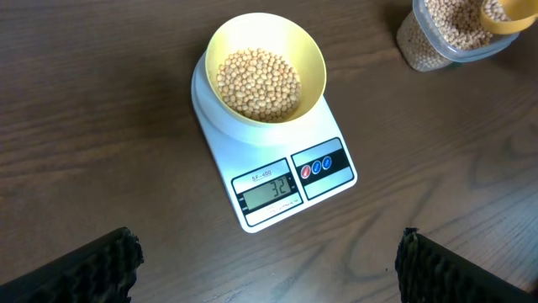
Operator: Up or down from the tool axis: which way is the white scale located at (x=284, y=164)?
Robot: Down
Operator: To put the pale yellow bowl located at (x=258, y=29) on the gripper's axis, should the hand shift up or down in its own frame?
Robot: Up
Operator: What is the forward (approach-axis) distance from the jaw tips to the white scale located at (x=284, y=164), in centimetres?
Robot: 19.8 cm
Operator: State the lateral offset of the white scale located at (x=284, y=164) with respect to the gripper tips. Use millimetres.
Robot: 15 mm right
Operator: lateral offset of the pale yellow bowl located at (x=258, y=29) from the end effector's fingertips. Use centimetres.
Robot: 1.3 cm left
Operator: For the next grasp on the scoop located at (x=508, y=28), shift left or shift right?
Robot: Right
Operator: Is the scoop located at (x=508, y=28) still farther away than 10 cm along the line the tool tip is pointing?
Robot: Yes
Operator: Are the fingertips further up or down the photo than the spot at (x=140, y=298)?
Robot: Up
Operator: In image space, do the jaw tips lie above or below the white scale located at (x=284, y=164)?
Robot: Below
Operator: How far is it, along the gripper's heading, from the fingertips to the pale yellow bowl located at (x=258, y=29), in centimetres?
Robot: 23.9 cm
